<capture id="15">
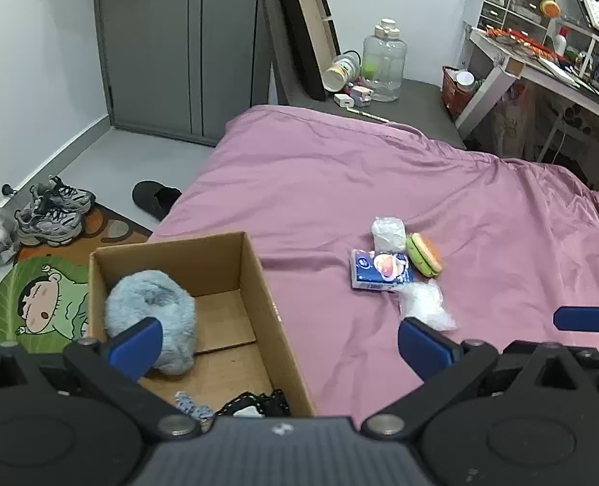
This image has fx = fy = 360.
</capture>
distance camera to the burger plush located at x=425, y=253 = 434 millimeters
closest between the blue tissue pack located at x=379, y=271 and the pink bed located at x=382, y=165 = the blue tissue pack
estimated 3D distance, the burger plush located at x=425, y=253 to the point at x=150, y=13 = 1331 millimeters
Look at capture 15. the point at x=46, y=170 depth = 1143 millimeters
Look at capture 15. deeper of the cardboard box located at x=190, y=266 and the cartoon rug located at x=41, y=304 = the cartoon rug
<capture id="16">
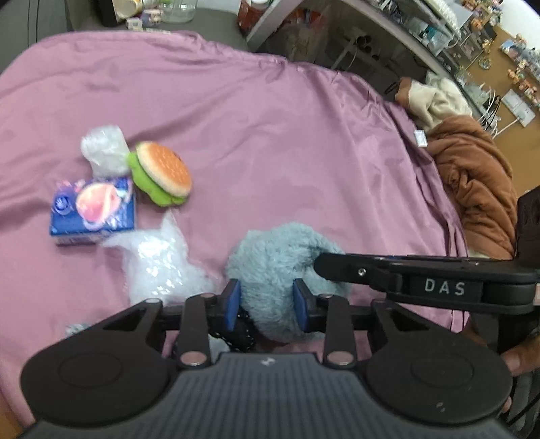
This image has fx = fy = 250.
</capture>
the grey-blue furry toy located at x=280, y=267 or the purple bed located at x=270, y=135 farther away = the purple bed
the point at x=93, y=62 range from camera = 238 millimeters
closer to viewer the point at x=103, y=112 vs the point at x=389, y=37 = the point at x=103, y=112
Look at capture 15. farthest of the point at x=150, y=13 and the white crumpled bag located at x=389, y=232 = the point at x=150, y=13
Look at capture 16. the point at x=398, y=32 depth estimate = 410 millimeters
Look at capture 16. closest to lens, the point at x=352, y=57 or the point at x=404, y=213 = the point at x=404, y=213
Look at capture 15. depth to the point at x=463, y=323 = 399 millimeters
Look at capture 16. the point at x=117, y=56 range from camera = 260 millimeters
